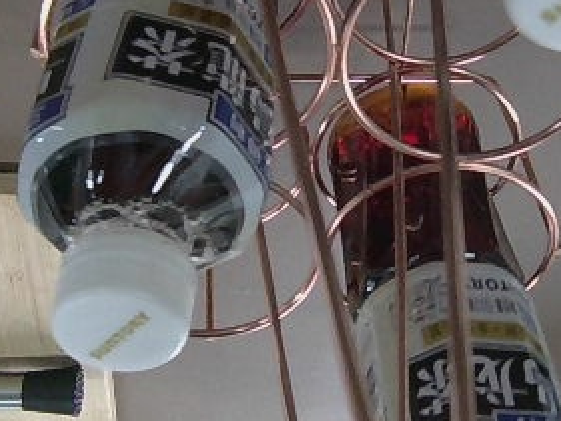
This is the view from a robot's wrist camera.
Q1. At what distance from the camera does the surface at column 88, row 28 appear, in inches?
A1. About 10.6 inches.

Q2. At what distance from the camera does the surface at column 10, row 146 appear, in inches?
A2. About 18.8 inches.

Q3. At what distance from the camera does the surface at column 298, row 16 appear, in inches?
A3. About 15.9 inches.

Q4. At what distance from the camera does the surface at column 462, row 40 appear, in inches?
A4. About 16.9 inches.

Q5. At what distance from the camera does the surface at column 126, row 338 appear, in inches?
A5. About 9.3 inches.

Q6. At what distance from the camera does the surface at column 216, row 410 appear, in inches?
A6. About 27.6 inches.

